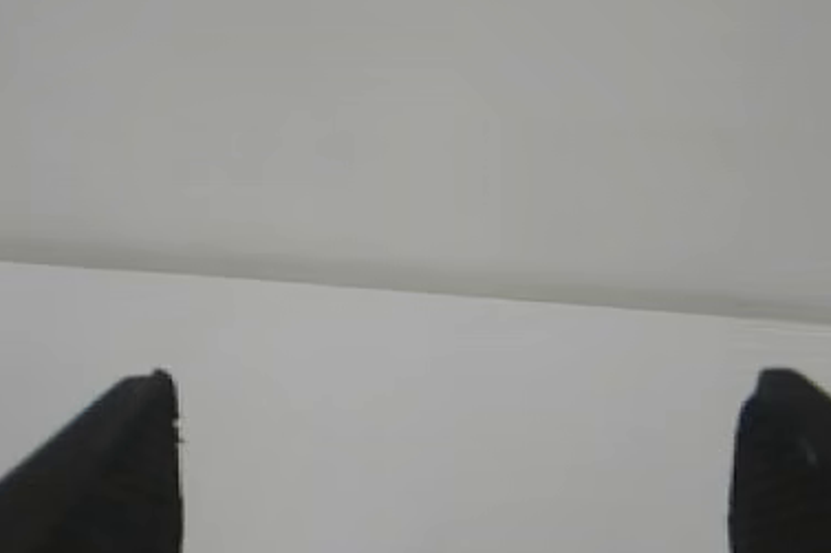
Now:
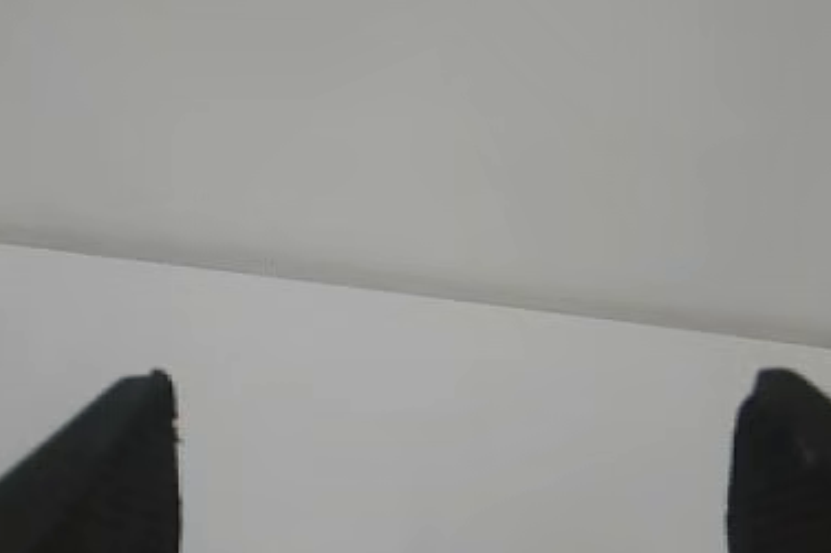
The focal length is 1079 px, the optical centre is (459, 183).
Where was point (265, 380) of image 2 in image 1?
[266, 400]
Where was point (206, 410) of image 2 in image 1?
[200, 439]
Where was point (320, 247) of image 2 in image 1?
[322, 250]
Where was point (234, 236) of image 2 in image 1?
[227, 243]
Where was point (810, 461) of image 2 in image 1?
on the gripper
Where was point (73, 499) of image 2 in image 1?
on the gripper
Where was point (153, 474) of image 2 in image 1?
on the gripper
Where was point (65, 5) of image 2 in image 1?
out of view
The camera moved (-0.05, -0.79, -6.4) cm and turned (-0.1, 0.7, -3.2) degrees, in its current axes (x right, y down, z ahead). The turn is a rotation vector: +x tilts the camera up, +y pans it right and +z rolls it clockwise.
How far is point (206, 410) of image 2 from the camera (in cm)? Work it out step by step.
Same point in image 1: (200, 439)
Lens distortion: small
Corrected for the turn = (200, 439) rotated by (0.1, -0.7, 3.2) degrees = (172, 423)
Shift in x = 172 - 206 = -34 px
Pixels from centre = 172 - 459 = -287 px
Depth = (focal length * move right - pixels from centre * move ahead) / shift = (1079 * (-0.05) - (-287) * (-6.4)) / (-34) = (-53.95 - 1836.8) / (-34) = -1890.75 / (-34) = 55.6 cm
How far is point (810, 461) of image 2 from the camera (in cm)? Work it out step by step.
Same point in image 1: it moves with the camera, so can't triangulate
Estimated depth ~ 9.7 cm
